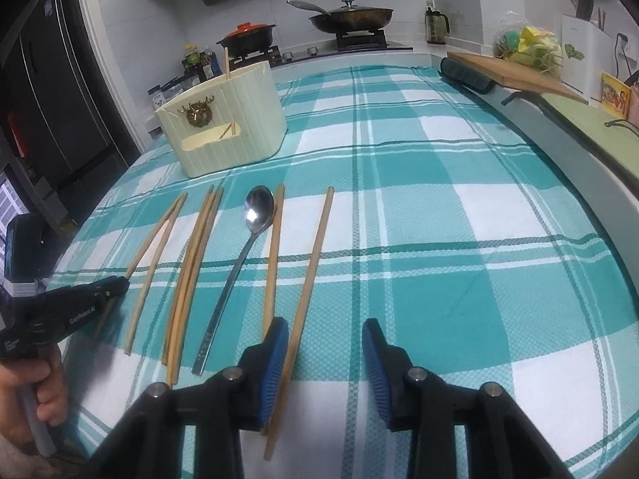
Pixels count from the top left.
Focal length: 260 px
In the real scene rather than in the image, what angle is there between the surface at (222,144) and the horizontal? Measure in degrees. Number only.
88
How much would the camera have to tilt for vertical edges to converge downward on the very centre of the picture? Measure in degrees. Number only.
45
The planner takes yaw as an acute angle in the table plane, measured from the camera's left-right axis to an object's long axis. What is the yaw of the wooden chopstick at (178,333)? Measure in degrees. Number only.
68
